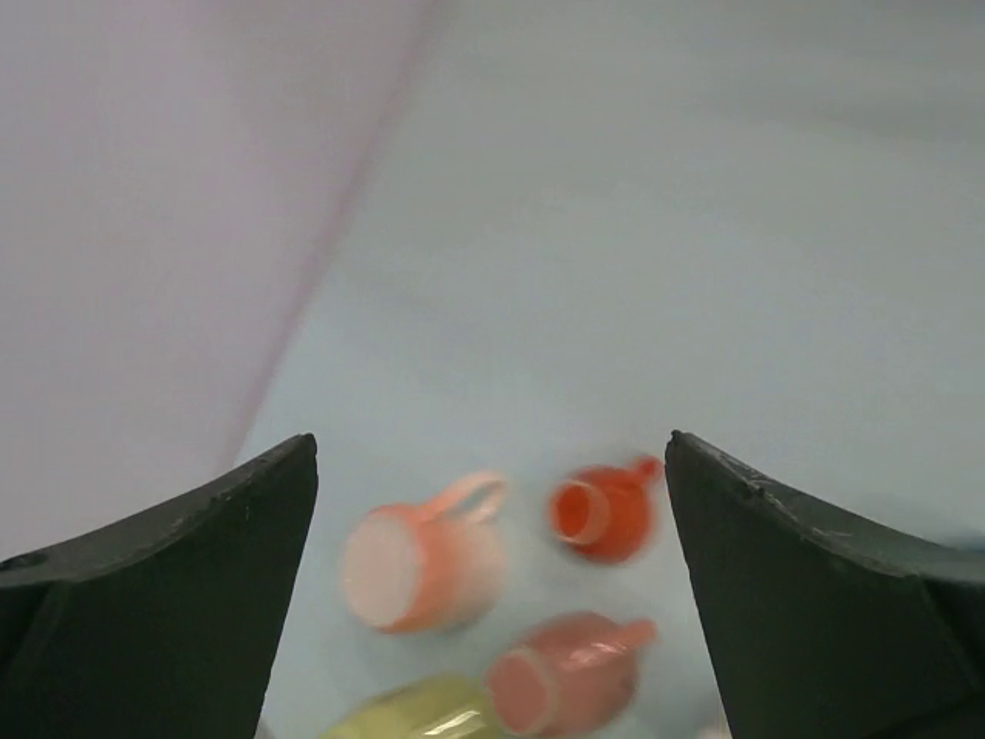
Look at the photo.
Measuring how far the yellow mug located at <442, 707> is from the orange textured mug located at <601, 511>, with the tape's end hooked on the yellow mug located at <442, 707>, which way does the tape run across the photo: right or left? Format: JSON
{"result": "right"}
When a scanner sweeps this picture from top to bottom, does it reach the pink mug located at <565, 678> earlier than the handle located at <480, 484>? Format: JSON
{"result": "no"}
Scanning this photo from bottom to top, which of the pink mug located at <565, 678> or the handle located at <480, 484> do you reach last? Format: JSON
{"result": "the handle"}
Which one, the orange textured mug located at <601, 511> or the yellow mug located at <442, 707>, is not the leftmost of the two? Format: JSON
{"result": "the orange textured mug"}
